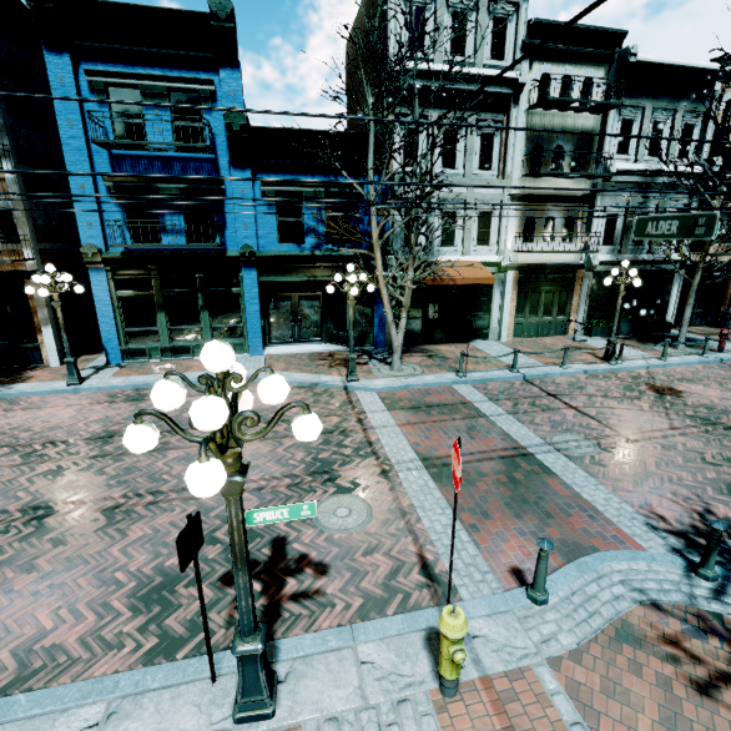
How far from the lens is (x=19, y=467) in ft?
27.8

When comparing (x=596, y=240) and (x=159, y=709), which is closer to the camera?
(x=159, y=709)

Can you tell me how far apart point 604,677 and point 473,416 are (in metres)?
6.74

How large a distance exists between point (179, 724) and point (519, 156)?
61.5 ft

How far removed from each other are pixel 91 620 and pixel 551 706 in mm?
5386

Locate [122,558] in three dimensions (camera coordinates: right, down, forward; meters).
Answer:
(-3.62, 2.87, 6.08)

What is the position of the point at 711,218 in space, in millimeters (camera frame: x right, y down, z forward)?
(6162, -2611, 6952)

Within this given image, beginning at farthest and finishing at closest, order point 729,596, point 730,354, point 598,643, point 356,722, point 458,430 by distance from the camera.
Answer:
point 730,354
point 458,430
point 729,596
point 598,643
point 356,722

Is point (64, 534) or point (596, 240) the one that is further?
point (596, 240)

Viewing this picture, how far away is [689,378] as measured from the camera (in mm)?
13472

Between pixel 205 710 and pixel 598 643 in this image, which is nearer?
pixel 205 710

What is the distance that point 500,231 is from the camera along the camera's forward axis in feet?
54.6

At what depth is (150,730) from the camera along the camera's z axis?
3.86 meters

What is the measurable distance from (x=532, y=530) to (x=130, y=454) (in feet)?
27.2

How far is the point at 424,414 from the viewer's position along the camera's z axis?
35.4ft

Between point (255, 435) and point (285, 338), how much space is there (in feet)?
46.5

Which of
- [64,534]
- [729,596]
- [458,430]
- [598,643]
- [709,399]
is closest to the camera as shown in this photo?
[598,643]

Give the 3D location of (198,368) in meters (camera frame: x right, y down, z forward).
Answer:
(-5.93, 0.10, 14.34)

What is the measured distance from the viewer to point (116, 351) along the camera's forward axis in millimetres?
14637

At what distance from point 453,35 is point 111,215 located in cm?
1201

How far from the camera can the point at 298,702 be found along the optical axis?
4060 millimetres

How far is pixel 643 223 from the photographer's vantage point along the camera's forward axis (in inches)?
326

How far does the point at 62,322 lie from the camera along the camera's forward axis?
12183 mm
